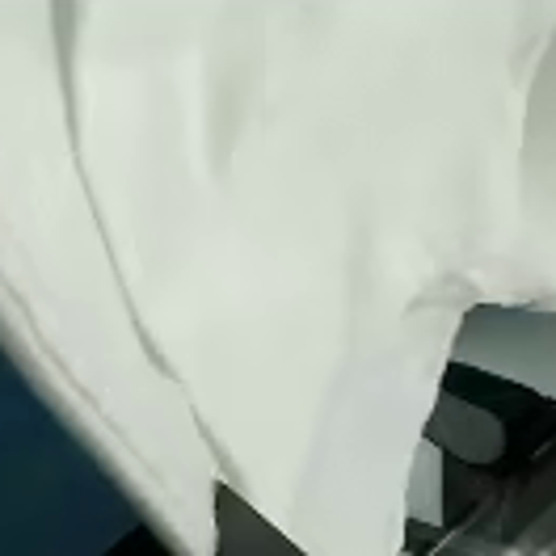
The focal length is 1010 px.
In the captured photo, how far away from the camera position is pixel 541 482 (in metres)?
0.58

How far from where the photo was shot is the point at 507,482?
21.71 inches

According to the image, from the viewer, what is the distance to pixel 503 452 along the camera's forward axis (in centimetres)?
53.4

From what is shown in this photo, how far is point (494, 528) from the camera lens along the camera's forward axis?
0.55 m

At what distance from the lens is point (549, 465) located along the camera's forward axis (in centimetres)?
58.3

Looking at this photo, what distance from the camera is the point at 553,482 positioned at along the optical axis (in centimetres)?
59.3
